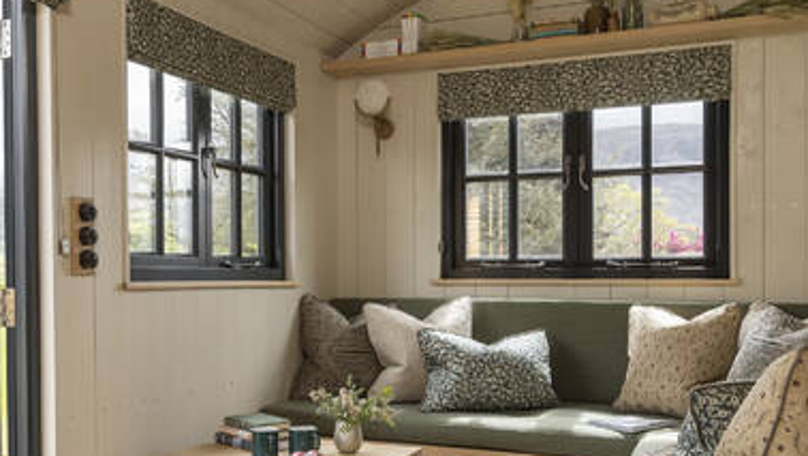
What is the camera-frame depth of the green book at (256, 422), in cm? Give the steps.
Edges: (223, 424), (286, 418)
Real size parallel to the image plane ≈ 22.6 cm
Size in pixels = sqrt((286 - 223)^2 + (424 - 418)^2) = 63 px
Focal length ≈ 910 px
Depth = focal length * real size / size in pixels = 910 * 22.6 / 63 = 326.4 cm
